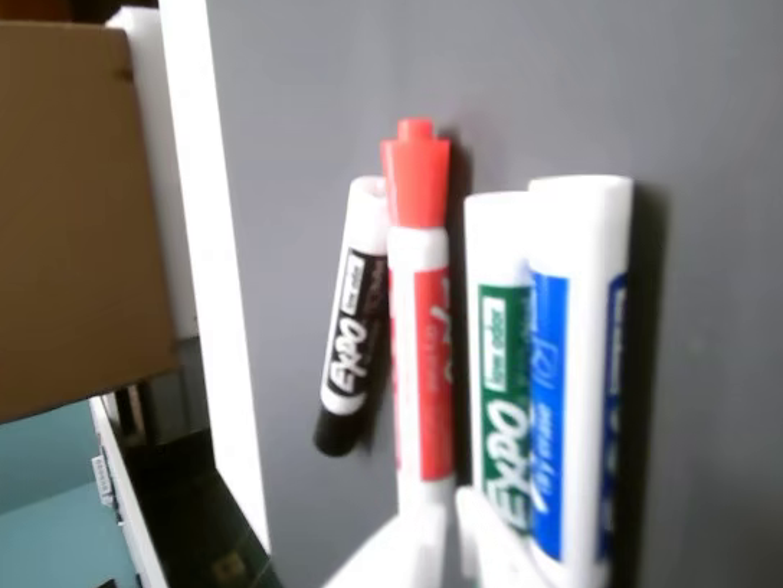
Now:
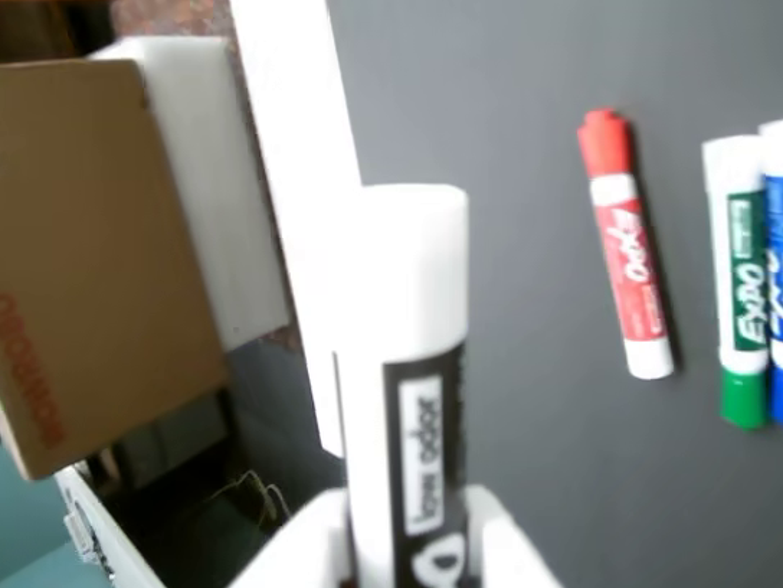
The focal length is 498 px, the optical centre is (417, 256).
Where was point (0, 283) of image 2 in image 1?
out of view
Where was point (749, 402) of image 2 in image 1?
out of view
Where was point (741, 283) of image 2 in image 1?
[492, 428]
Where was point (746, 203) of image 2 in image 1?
[501, 305]
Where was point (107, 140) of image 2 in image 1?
[80, 107]
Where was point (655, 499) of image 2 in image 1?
out of view
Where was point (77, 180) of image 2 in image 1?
[42, 144]
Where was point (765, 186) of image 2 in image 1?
[528, 282]
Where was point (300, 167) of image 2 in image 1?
[196, 158]
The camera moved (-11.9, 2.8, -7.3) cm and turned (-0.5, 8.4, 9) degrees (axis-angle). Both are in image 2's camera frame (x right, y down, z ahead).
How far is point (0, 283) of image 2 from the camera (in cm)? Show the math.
Same point in image 1: out of view, so can't triangulate
Depth ≈ 48.9 cm
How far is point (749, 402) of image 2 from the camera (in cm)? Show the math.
Same point in image 1: out of view, so can't triangulate
Depth ≈ 20.5 cm
